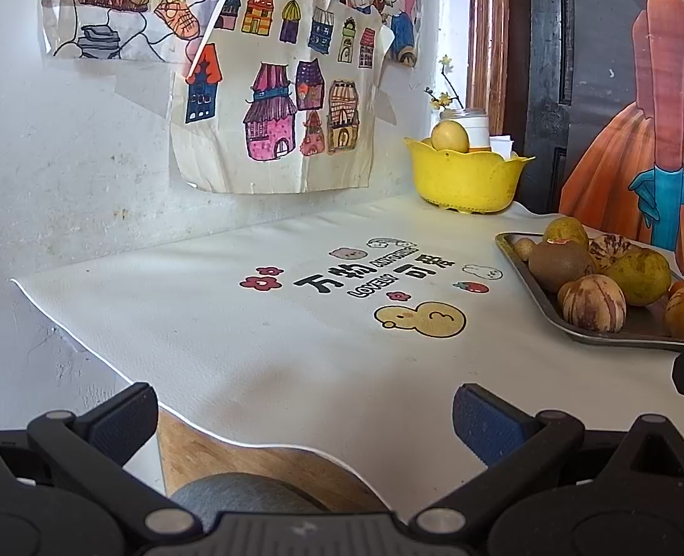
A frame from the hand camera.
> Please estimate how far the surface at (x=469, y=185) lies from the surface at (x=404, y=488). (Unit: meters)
It's about 0.581 m.
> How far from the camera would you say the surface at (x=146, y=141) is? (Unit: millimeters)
The depth is 380 mm.
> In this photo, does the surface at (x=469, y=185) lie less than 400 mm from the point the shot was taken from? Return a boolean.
False
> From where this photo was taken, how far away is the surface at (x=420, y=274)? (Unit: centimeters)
41.0 cm, roughly.
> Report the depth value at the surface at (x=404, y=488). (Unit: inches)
Depth: 6.4 in.
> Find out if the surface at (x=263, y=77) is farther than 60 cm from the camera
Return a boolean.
False
